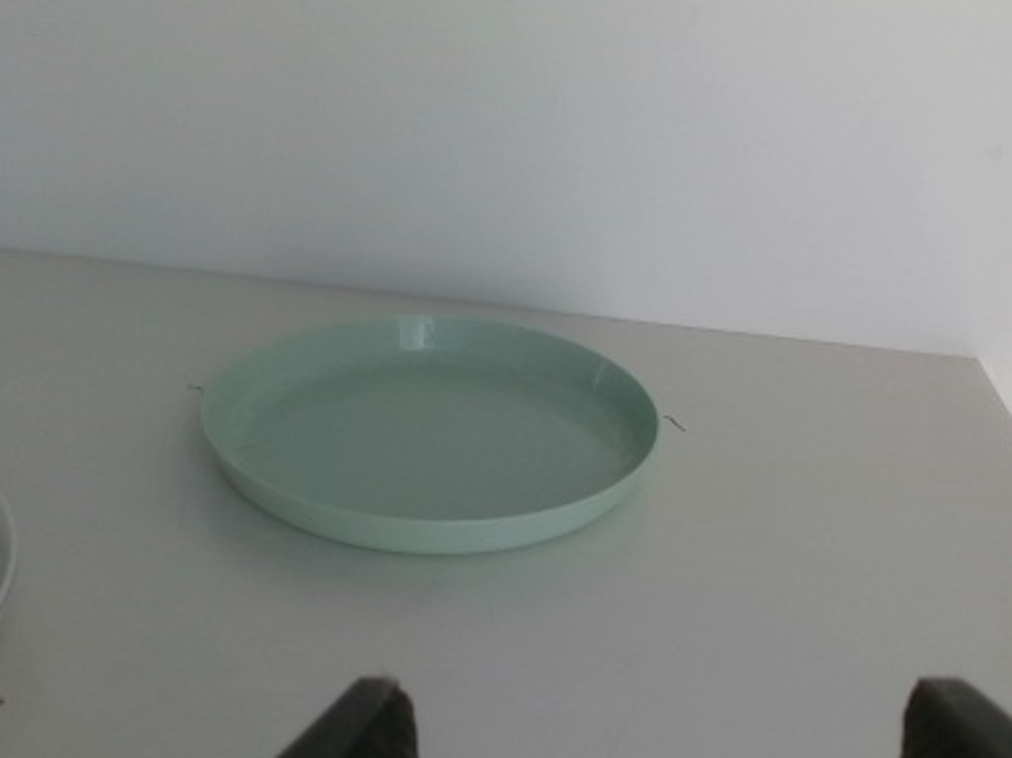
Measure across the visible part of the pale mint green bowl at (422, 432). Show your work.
Actual span ≈ 17.8 cm
Edge pixels: (207, 435), (655, 435)
Apparent span = 655 − 207 = 448 px
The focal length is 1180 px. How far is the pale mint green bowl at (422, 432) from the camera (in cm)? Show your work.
Depth = focal length × actual span ÷ apparent span = 1180 × 17.8 ÷ 448 = 46.9 cm
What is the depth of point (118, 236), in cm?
64.0
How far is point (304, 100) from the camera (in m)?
0.60
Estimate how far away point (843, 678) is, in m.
0.38
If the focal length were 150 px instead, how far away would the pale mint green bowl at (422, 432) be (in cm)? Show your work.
Depth = focal length × actual span ÷ apparent span = 150 × 17.8 ÷ 448 = 6.0 cm
